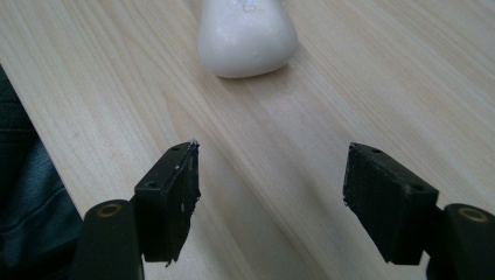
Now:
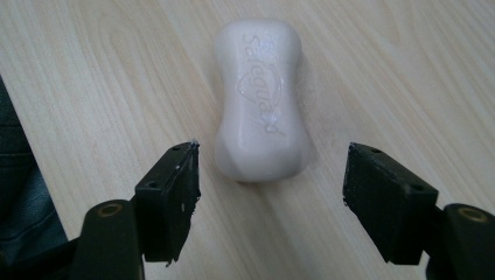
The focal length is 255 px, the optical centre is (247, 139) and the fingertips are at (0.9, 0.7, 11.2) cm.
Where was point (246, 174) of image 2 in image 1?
[231, 61]
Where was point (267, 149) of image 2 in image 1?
[248, 27]
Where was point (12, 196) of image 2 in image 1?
[9, 177]
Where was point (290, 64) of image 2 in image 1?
out of view
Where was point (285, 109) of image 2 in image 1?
out of view
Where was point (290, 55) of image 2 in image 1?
out of view
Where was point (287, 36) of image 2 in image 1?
out of view
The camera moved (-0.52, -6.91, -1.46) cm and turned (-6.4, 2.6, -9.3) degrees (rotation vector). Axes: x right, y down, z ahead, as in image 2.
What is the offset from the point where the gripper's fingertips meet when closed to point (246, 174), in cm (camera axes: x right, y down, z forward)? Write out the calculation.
Same point in image 1: (231, 61)
Lens distortion: small
With the camera's turn undone = (231, 61) rotated by (6.4, -2.6, 9.3) degrees = (234, 26)
Disparity in y = 26 - 174 = -148 px
Pixels from centre = 26 - 139 = -113 px
Depth = (focal length * move down - pixels from centre * move ahead) / disparity = (255 * (-6.91) - (-113) * (-1.46)) / (-148) = (-1762.05 - 164.98) / (-148) = -1927.03 / (-148) = 13.0 cm
Right of the camera = (x - centre x) * depth / focal length = (246 - 247) * 13.0 / 255 = -0.1 cm
Down from the camera = (y - centre y) * depth / focal length = (174 - 139) * 13.0 / 255 = 1.8 cm
From the fingertips = (right, down, depth) - fingertips = (-0.1, 1.8, 13.0) - (0.9, 0.7, 11.2) = (-1.0, 1.1, 1.8) cm
If I closed now, would that point be between the fingertips? maybe
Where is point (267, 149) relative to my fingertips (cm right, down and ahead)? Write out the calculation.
Same point in image 1: (248, 27)
Lens distortion: small
With the camera's turn undone = (248, 27) rotated by (6.4, -2.6, 9.3) degrees = (258, -8)
Disparity in y = -8 - 149 = -157 px
Pixels from centre = -8 - 139 = -147 px
Depth = (focal length * move down - pixels from centre * move ahead) / disparity = (255 * (-6.91) - (-147) * (-1.46)) / (-157) = (-1762.05 - 214.62) / (-157) = -1976.67 / (-157) = 12.6 cm
Right of the camera = (x - centre x) * depth / focal length = (267 - 247) * 12.6 / 255 = 1.0 cm
Down from the camera = (y - centre y) * depth / focal length = (149 - 139) * 12.6 / 255 = 0.5 cm
From the fingertips = (right, down, depth) - fingertips = (1.0, 0.5, 12.6) - (0.9, 0.7, 11.2) = (0.1, -0.2, 1.4) cm
If I closed now, would that point be between the fingertips? maybe
